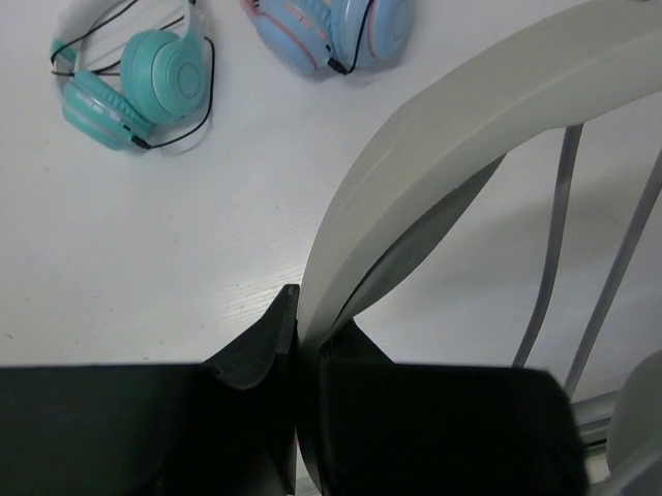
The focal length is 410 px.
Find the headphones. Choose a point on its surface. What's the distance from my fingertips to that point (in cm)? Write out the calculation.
Where the fingertips would meet: at (314, 297), depth ≈ 14.9 cm
Headphones: at (343, 35), depth ≈ 35.3 cm
Forward = object depth − fingertip depth = 35.3 − 14.9 = 20.4 cm
Right of the fingertips ≈ 1.7 cm
Down from the fingertips ≈ -20.6 cm
Straight-line distance = √(forward² + right² + down²) = √(20.4² + 1.7² + (-20.6)²) = 29.0 cm
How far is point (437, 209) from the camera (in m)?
0.07
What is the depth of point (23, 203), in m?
0.48
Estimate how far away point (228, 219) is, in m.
0.43
